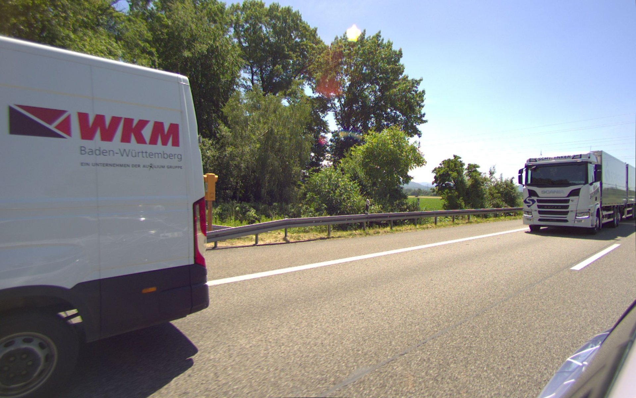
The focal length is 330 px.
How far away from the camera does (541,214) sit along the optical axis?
14.3 meters

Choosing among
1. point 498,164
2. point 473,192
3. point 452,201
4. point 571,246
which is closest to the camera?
point 571,246

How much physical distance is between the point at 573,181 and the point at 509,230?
3.05 meters

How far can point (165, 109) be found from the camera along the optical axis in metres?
3.00

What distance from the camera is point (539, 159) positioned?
47.3 ft

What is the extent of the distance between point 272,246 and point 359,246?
8.41 ft

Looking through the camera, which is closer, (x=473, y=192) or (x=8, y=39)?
(x=8, y=39)

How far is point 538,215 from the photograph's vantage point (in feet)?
47.2

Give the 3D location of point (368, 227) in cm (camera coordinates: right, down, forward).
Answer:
(250, 140, 1492)

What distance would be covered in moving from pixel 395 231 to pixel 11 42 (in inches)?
522

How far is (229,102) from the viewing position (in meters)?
3.47

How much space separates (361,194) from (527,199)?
739 cm

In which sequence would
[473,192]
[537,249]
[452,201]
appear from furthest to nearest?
[473,192] → [452,201] → [537,249]

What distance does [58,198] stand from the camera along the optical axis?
2.43 metres

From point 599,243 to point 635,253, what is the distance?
206cm

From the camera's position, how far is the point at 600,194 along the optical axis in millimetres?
13601

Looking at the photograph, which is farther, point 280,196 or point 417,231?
point 280,196

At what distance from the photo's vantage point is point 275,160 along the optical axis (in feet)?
88.4

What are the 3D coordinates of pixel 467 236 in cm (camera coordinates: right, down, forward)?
(567, 146, 1211)

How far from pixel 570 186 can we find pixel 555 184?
1.80ft

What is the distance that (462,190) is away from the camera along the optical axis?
25.4 m

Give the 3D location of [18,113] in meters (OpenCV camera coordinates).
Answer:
(-2.09, -0.56, 2.33)

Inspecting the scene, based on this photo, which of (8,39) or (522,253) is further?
(522,253)
